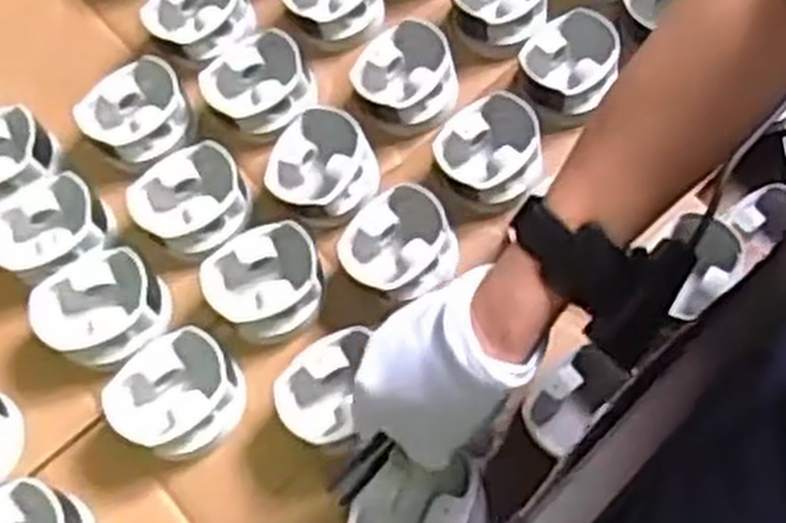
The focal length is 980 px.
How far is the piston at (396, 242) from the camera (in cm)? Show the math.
Opposite edges: (341, 269), (447, 217)
Physical span ≈ 8.3 cm
Apparent span = √((447 - 341)² + (269 - 217)²) = 118 px
Depth = focal length × physical span / apparent span = 980 × 8.3 / 118 = 68.9 cm
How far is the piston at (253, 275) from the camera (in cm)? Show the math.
Opposite edges: (199, 282), (323, 282)
Physical span ≈ 8.6 cm
Apparent span = 323 - 199 = 124 px
Depth = focal length × physical span / apparent span = 980 × 8.6 / 124 = 68.0 cm
